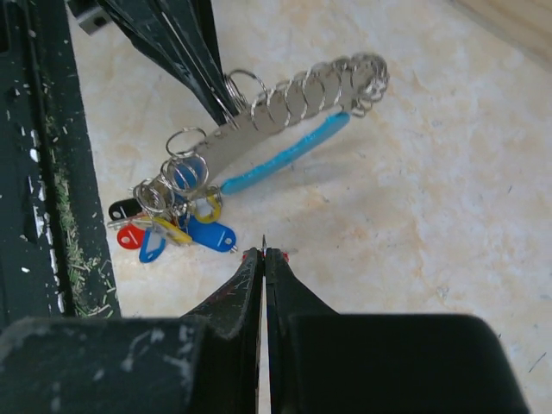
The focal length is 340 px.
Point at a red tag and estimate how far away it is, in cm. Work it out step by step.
Position in the image: (129, 236)
Endpoints: (117, 233), (142, 240)
Apparent size = sqrt((142 - 117)**2 + (240 - 233)**2) = 26 px
Real size ~ 2.0 cm
Depth = focal length * real size / apparent size = 340 * 2.0 / 26 = 26.2 cm
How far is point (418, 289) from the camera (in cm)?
29.0
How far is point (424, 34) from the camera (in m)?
0.330
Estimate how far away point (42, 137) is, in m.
0.294
